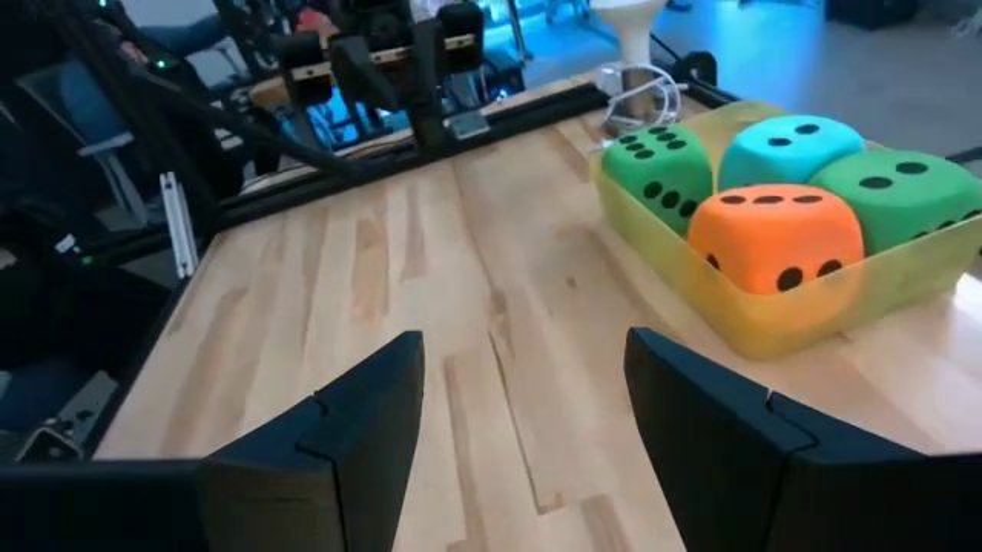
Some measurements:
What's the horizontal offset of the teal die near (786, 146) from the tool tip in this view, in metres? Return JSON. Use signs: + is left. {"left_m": -0.217}
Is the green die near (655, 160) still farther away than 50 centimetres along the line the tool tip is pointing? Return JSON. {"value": false}
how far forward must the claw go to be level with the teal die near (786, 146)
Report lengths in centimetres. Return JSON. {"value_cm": 29.8}
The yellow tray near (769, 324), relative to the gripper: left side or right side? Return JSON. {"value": "right"}
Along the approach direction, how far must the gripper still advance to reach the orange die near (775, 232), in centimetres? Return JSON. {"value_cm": 19.3}
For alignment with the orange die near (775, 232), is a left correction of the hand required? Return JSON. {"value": false}
